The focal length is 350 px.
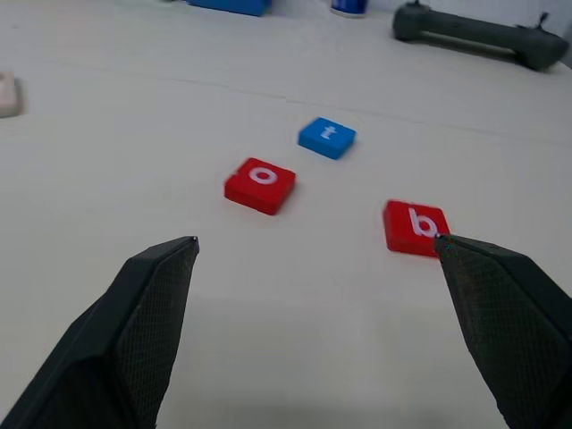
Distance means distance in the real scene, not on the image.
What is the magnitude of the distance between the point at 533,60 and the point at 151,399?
0.580 meters

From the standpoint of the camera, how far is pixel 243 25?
1.454 ft

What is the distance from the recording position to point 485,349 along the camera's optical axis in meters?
0.077

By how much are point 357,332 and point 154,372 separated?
9.1 cm

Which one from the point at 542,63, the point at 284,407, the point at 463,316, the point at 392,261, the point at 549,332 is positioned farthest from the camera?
the point at 542,63

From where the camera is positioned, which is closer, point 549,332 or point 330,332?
point 549,332

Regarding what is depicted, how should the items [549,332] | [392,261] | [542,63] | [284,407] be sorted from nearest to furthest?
[549,332]
[284,407]
[392,261]
[542,63]

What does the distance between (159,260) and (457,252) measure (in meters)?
0.074

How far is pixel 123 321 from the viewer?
0.061 metres

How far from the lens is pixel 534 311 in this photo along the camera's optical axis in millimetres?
64

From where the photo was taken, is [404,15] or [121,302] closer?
[121,302]

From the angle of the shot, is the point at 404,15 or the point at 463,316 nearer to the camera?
the point at 463,316

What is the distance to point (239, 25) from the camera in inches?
17.38

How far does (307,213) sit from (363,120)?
0.134m

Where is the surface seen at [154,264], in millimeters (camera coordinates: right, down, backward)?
(-27, 11, -74)

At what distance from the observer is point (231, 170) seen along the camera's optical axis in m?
0.215

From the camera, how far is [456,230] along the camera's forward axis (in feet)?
0.679

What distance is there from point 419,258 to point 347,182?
66 mm

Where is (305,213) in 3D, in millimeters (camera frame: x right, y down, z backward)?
(13, -1, -197)

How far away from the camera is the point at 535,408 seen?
63 millimetres

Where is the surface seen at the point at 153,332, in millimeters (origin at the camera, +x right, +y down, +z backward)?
(-25, 23, -69)

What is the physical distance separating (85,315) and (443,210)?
0.207 metres

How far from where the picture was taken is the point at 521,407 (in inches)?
2.63
